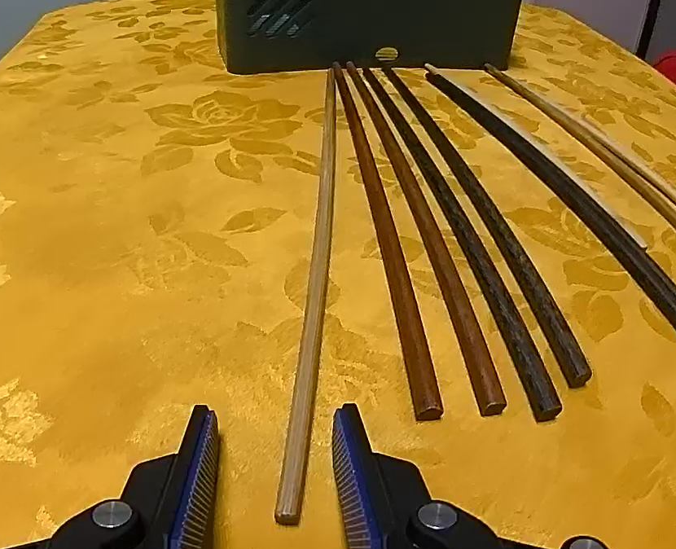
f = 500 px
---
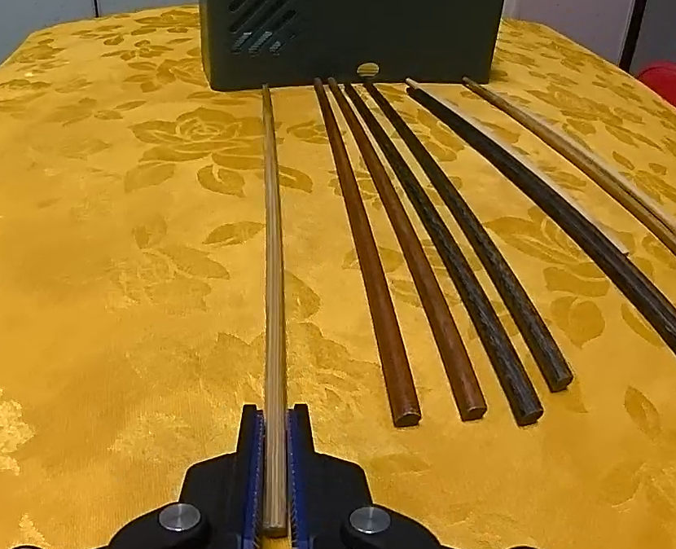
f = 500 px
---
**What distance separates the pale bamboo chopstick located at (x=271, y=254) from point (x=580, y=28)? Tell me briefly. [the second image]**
About 969 mm apart.

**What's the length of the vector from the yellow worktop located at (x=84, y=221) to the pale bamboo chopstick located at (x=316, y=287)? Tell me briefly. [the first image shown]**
My estimate is 98 mm.

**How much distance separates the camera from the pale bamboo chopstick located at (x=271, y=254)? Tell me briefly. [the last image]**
Its depth is about 181 mm.

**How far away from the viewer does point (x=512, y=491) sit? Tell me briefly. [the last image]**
Depth: 121 mm.

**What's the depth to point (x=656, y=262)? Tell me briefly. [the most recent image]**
Somewhere near 208 mm.

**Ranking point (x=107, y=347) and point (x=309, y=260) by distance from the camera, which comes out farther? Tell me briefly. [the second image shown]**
My answer is point (x=309, y=260).

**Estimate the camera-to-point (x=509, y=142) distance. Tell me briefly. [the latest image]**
278 mm from the camera.

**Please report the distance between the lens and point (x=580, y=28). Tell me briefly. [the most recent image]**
Estimated at 835 mm.

